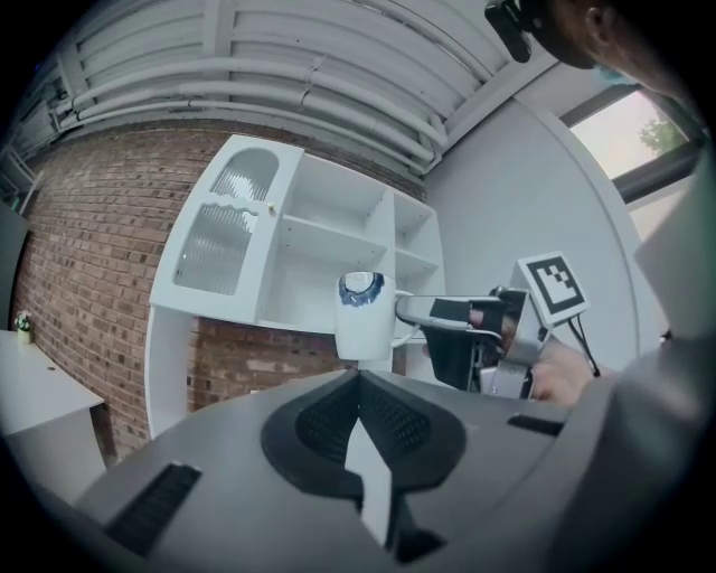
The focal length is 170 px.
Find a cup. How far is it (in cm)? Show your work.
Location: (363, 316)
Edge pixels: (377, 273), (377, 359)
Size in pixels = 359 − 273 = 86 px
Actual size ≈ 9.7 cm
Depth = focal length × actual size / size in pixels = 170 × 9.7 / 86 = 19.2 cm
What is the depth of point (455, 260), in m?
1.052
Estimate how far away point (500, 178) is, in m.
0.774
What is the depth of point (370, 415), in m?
0.092
